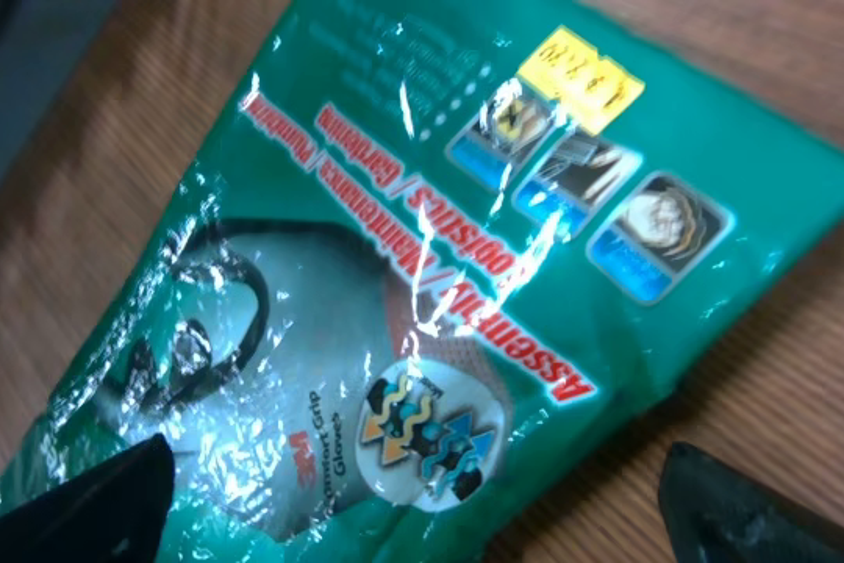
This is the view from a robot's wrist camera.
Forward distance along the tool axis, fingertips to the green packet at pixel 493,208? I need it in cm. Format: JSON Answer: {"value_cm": 2.2}
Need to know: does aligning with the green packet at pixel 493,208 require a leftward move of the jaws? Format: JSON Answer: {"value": false}
